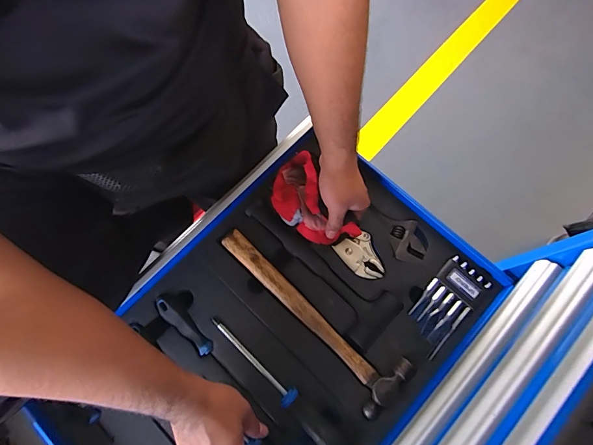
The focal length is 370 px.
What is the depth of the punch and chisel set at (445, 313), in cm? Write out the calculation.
Edges: (491, 281), (427, 358)
Actual size ≈ 14.8 cm
Apparent size = sqrt((491 - 427)^2 + (358 - 281)^2) = 100 px
Depth = focal length * actual size / apparent size = 370 * 14.8 / 100 = 54.8 cm
